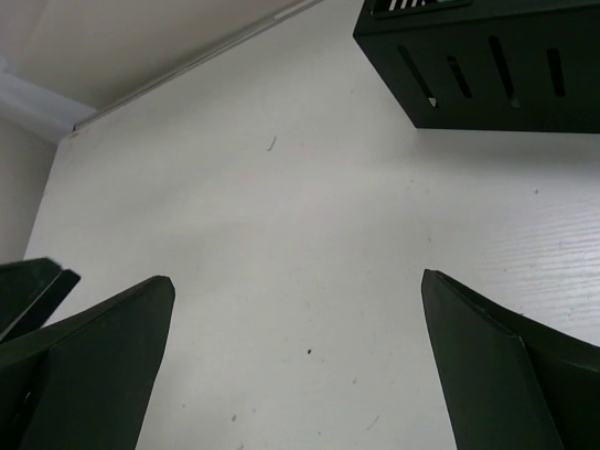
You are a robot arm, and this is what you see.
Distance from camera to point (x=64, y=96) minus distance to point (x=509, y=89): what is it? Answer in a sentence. Point (x=64, y=96) is 55.4 centimetres farther back.
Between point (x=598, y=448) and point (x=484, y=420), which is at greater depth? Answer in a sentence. That's point (x=484, y=420).
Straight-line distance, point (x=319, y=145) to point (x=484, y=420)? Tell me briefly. Somewhere around 39.3 centimetres.
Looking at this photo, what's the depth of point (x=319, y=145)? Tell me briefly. Around 46.6 centimetres.
